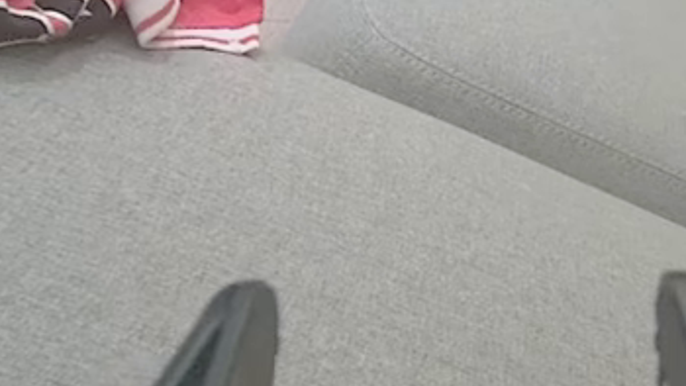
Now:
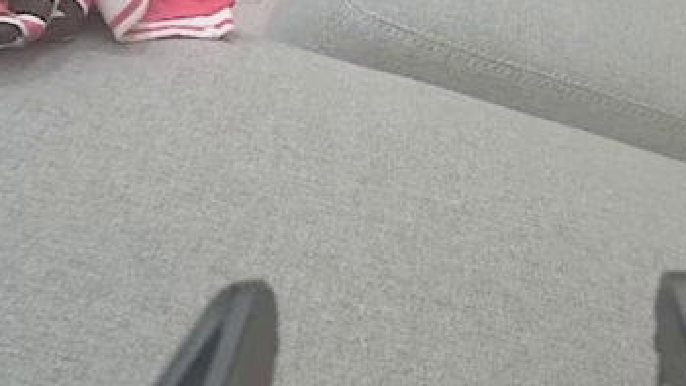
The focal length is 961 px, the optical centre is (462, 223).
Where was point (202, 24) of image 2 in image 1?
[228, 37]
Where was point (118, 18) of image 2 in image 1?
[145, 23]
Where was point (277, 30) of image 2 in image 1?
[297, 46]
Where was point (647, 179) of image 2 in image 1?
[656, 248]
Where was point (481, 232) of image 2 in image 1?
[488, 289]
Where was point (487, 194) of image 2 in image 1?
[497, 249]
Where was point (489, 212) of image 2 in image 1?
[497, 268]
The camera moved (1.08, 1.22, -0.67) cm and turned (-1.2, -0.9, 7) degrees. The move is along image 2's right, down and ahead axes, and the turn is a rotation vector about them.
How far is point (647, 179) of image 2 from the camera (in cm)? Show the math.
Match in image 1: (656, 248)
Lens distortion: small
Corrected for the turn = (656, 248) rotated by (1.2, 0.9, -7) degrees = (672, 203)
Disparity in x = 672 - 647 = 25 px
Pixels from centre = 672 - 462 = 210 px
Depth = (focal length × move right - pixels from centre × move ahead) / disparity = (961 × 1.08 - 210 × (-0.67)) / 25 = (1037.88 - (-140.7)) / 25 = 1178.58 / 25 = 47.1 cm
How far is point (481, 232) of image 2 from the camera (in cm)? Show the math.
Match in image 1: (488, 289)
Lens distortion: small
Corrected for the turn = (488, 289) rotated by (1.2, 0.9, -7) degrees = (510, 264)
Disparity in y = 264 - 232 = 32 px
Pixels from centre = 264 - 223 = 41 px
Depth = (focal length × move down - pixels from centre × move ahead) / disparity = (961 × 1.22 - 41 × (-0.67)) / 32 = (1172.42 - (-27.47)) / 32 = 1199.89 / 32 = 37.5 cm
